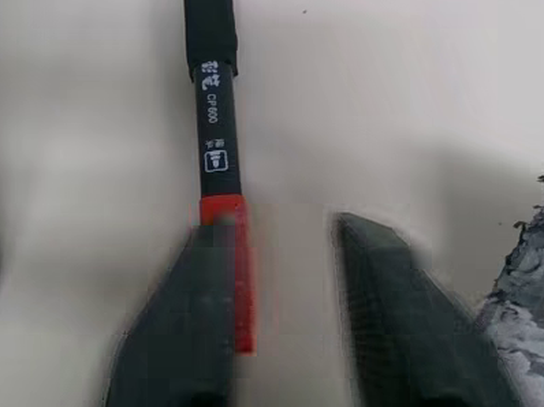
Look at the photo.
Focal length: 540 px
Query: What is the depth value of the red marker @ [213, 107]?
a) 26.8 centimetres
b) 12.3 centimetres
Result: b
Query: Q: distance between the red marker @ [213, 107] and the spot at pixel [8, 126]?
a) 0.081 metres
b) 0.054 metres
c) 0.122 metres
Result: b
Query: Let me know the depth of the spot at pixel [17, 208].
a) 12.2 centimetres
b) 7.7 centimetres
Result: a
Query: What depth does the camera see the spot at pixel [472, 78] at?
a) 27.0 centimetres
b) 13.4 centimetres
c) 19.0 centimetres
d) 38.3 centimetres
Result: b
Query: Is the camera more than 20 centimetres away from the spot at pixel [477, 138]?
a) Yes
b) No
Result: b
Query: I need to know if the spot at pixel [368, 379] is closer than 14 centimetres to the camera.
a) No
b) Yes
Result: b
